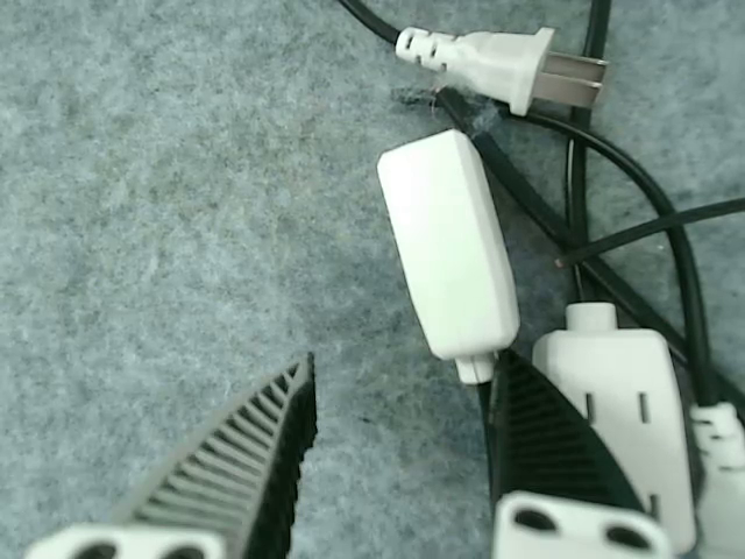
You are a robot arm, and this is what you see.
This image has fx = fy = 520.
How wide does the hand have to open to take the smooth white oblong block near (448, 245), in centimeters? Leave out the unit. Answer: 2.4
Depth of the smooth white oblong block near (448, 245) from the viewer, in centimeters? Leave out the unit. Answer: 11.6
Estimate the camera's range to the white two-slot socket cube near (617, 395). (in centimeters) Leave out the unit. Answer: 12.1
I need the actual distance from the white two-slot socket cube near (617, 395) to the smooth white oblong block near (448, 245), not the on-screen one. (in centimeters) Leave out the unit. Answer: 5.2
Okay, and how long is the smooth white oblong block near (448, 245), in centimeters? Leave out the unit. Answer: 5.9
